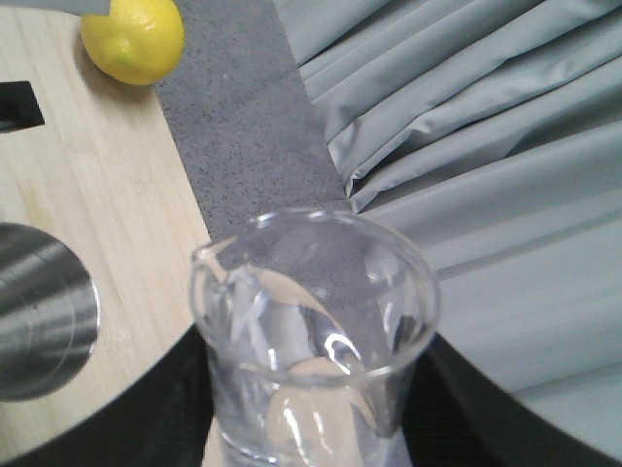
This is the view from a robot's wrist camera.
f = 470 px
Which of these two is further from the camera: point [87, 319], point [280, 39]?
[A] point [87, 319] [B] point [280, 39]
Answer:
B
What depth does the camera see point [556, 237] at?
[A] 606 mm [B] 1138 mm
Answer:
A
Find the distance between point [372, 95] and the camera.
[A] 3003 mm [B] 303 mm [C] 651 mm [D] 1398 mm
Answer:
C
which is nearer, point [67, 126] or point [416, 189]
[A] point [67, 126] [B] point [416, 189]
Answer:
A
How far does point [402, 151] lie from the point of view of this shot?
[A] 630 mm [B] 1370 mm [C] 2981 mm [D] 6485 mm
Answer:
A
